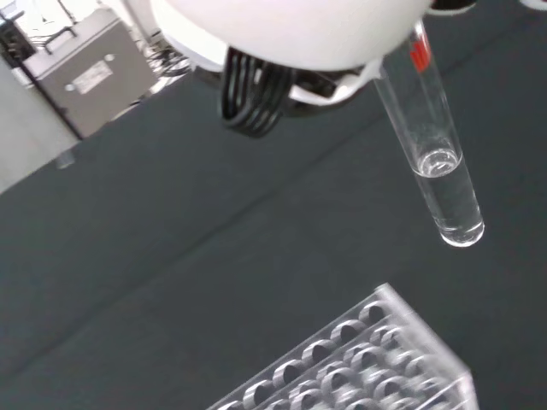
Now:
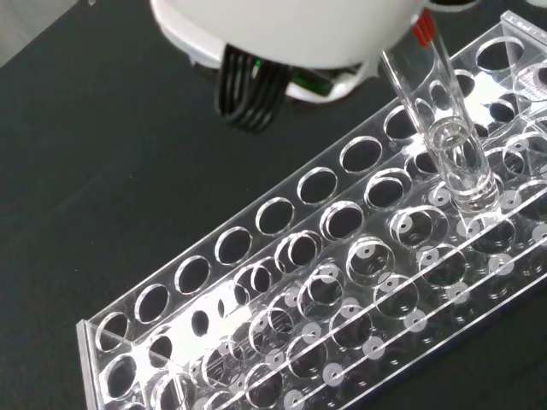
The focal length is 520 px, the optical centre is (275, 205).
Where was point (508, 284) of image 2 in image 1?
out of view
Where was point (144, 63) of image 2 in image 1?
[113, 237]
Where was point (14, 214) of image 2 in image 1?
out of view
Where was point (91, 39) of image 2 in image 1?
[64, 204]
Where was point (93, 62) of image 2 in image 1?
[66, 227]
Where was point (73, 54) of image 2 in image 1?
[46, 215]
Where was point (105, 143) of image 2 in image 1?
[76, 308]
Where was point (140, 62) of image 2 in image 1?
[110, 235]
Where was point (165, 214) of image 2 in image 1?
[129, 384]
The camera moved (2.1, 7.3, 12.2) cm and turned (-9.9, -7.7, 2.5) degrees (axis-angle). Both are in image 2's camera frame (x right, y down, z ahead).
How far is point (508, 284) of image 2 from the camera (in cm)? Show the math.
Match in image 1: out of view, so can't triangulate
Estimated depth ≈ 24.2 cm
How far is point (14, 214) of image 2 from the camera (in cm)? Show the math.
Match in image 1: out of view, so can't triangulate
Estimated depth ≈ 47.4 cm
